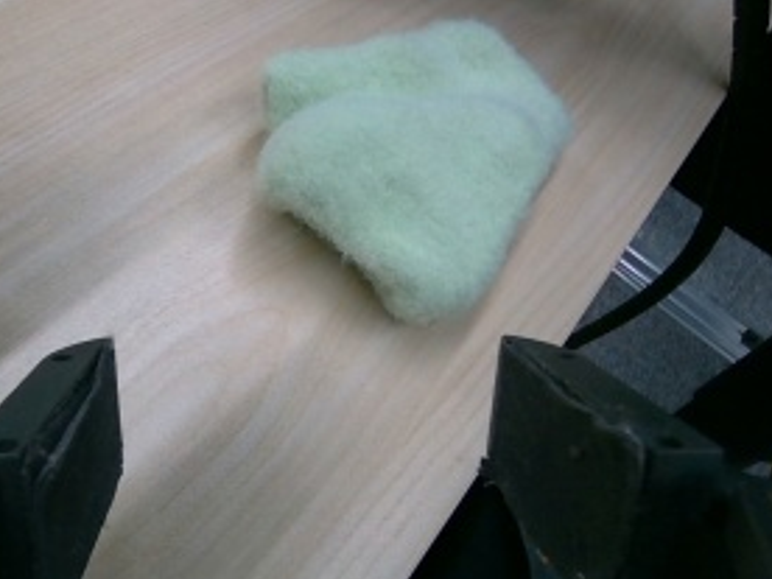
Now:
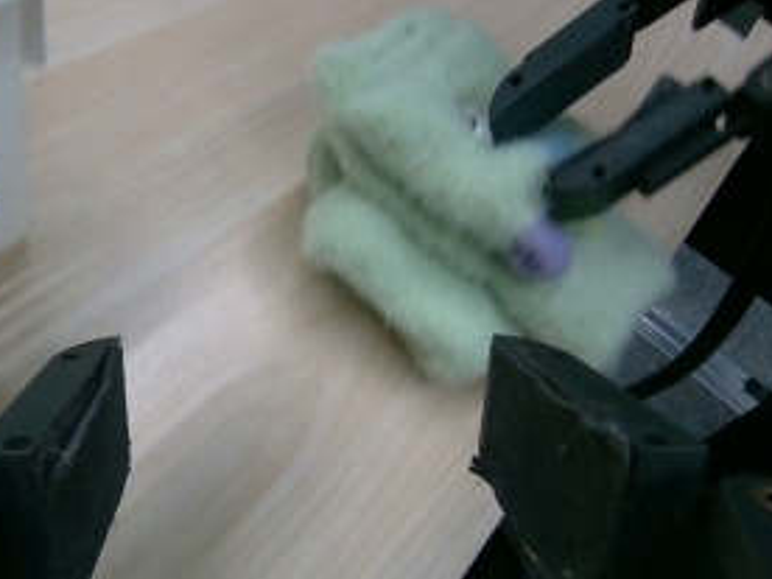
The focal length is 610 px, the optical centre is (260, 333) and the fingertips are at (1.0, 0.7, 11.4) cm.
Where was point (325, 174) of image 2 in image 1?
[282, 107]
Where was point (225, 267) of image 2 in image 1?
[179, 214]
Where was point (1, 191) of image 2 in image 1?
out of view
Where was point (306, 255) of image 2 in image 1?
[261, 193]
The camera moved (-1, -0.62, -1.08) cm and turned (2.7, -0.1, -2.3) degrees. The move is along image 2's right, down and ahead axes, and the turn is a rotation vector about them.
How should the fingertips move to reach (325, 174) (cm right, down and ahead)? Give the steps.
In image 1: (282, 107)
Lens distortion: small
With the camera's turn undone = (282, 107) rotated by (-2.7, 0.1, 2.3) degrees = (291, 140)
Disparity in x = 291 - 325 = -34 px
Pixels from centre = 291 - 260 = 31 px
Depth = (focal length × move right - pixels from centre × move ahead) / disparity = (610 × (-1) - 31 × (-1.08)) / (-34) = (-610 - (-33.48)) / (-34) = -576.52 / (-34) = 17.0 cm
Right of the camera = (x - centre x) × depth / focal length = (325 - 260) × 17.0 / 610 = 1.8 cm
Down from the camera = (y - centre y) × depth / focal length = (174 - 333) × 17.0 / 610 = -4.4 cm
From the fingertips = (right, down, depth) - fingertips = (1.8, -4.4, 17.0) - (1.0, 0.7, 11.4) = (0.8, -5.1, 5.6) cm
Is that point where the fingertips would close? no
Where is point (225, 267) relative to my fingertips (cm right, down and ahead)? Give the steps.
In image 1: (179, 214)
Lens distortion: small
With the camera's turn undone = (179, 214) rotated by (-2.7, 0.1, 2.3) degrees = (185, 241)
Disparity in x = 185 - 225 = -40 px
Pixels from centre = 185 - 260 = -75 px
Depth = (focal length × move right - pixels from centre × move ahead) / disparity = (610 × (-1) - (-75) × (-1.08)) / (-40) = (-610 - 81) / (-40) = -691 / (-40) = 17.3 cm
Right of the camera = (x - centre x) × depth / focal length = (225 - 260) × 17.3 / 610 = -1.0 cm
Down from the camera = (y - centre y) × depth / focal length = (267 - 333) × 17.3 / 610 = -1.9 cm
From the fingertips = (right, down, depth) - fingertips = (-1.0, -1.9, 17.3) - (1.0, 0.7, 11.4) = (-2.0, -2.6, 5.9) cm
Is that point where the fingertips would close? no
